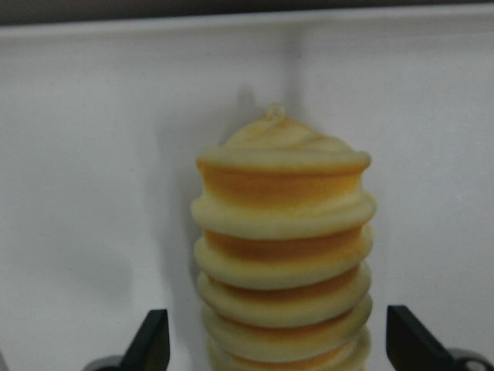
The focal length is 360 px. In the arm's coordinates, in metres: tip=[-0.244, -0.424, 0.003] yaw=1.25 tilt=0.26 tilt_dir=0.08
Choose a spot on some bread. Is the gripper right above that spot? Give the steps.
Bread: pixel (282, 247)
Spot straight below the gripper: (271, 300)
Offset right in the picture ≈ -0.003 m
Offset up in the picture ≈ 0.055 m
Picture right, in the arm's axes = (cos(yaw), sin(yaw)) = (cos(1.25), sin(1.25)) = (0.315, 0.949)
Picture up, in the arm's axes = (-sin(yaw), cos(yaw)) = (-0.949, 0.315)
Move = offset right × picture right + offset up × picture up = -0.003 × (0.315, 0.949) + 0.055 × (-0.949, 0.315) = (-0.053, 0.014) m
Goal = tip + move = (-0.244, -0.424) + (-0.053, 0.014) = (-0.297, -0.410) m
Distance to move = √((-0.053)² + 0.014²) = 0.055 m
Lined up (within 0.02 m)? 0.055 ≥ 0.02, so no
